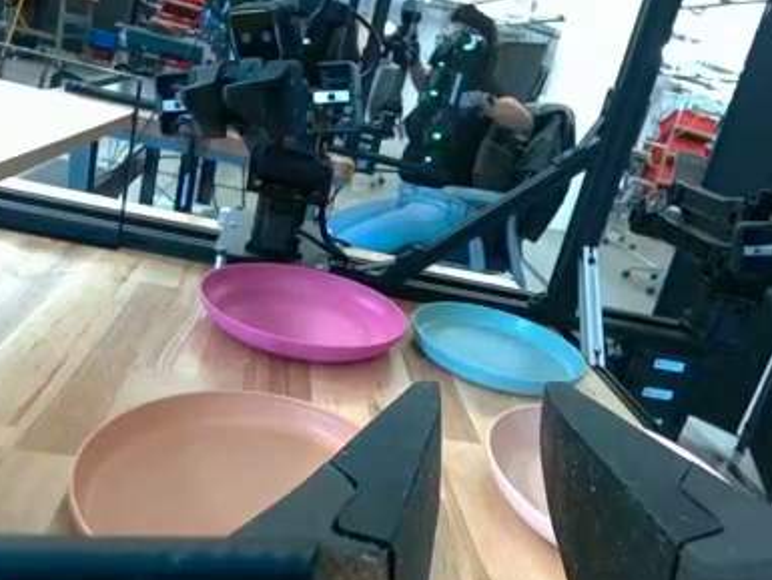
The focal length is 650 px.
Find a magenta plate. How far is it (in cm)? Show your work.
Position in the image: (303, 314)
Edges: (202, 293), (402, 333)
Size in pixels = sqrt((402 - 202)^2 + (333 - 293)^2) = 204 px
Actual size ≈ 19.1 cm
Depth = focal length * actual size / size in pixels = 650 * 19.1 / 204 = 60.9 cm
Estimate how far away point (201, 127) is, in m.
0.549
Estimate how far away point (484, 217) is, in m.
0.774
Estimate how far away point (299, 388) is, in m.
0.519
